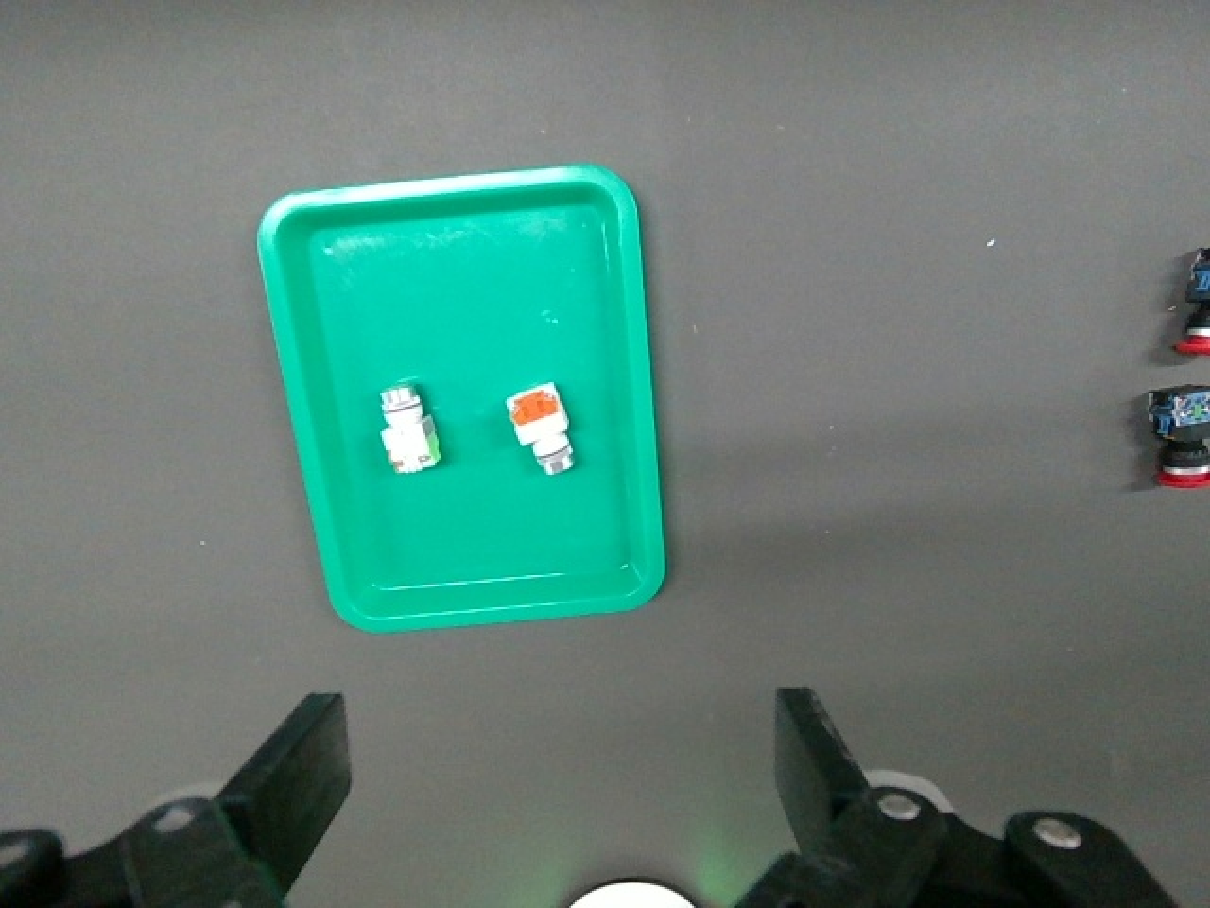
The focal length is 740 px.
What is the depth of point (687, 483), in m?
0.58
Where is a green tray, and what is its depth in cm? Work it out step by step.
Position in the image: (481, 288)
Opposite edges: (443, 178), (486, 620)
Apparent span = √((486 − 443)² + (620 − 178)²) = 444 px
Real span ≈ 33.0 cm
Depth = focal length × real span ÷ apparent span = 740 × 33.0 ÷ 444 = 55.0 cm
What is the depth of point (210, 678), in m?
0.62
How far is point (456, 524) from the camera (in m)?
0.58
